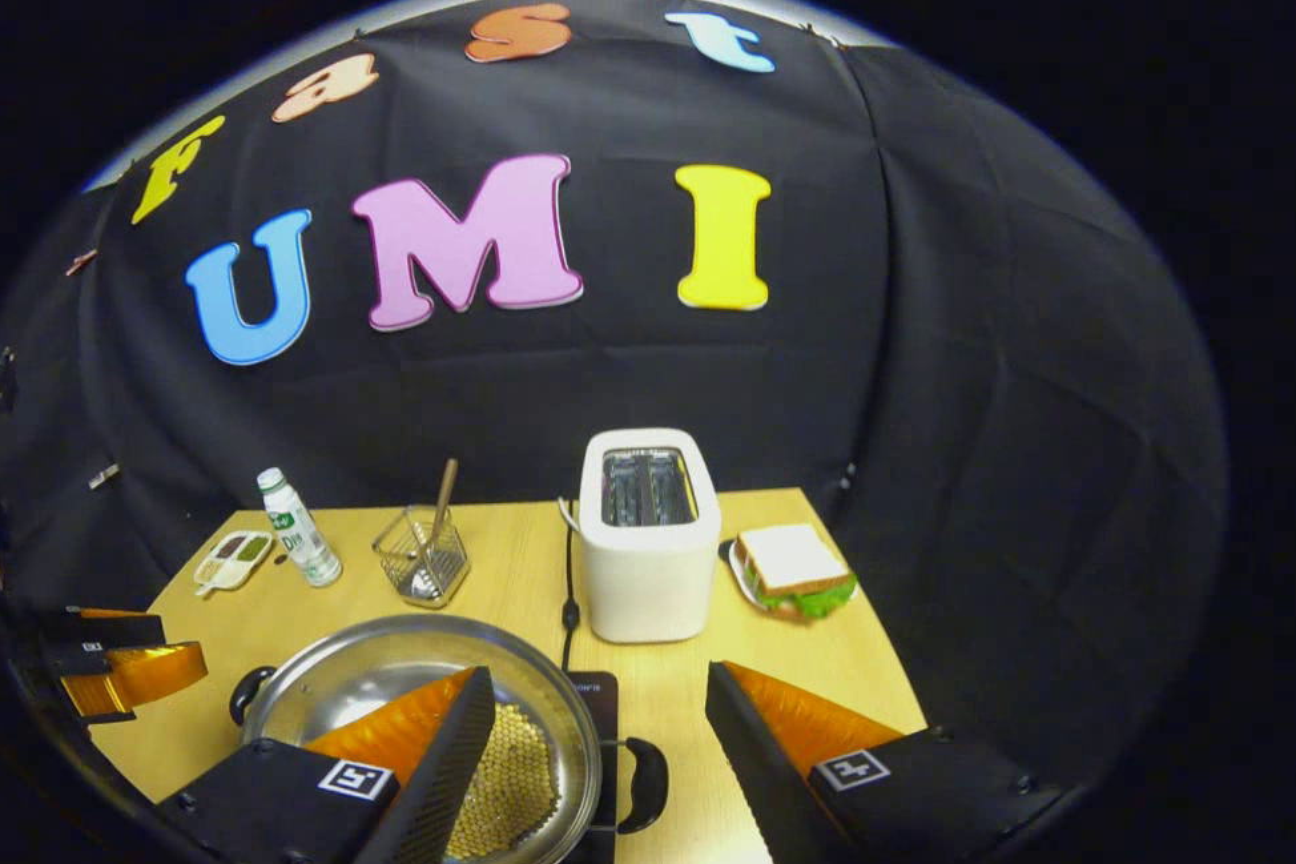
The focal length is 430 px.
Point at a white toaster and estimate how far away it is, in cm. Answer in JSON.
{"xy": [648, 522], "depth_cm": 36.9}
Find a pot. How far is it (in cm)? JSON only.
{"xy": [370, 662], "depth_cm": 30.9}
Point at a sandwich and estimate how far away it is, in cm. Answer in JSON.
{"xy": [796, 579], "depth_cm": 40.3}
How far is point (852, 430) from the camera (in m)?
0.778
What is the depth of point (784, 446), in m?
0.791
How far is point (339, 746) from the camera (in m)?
0.077
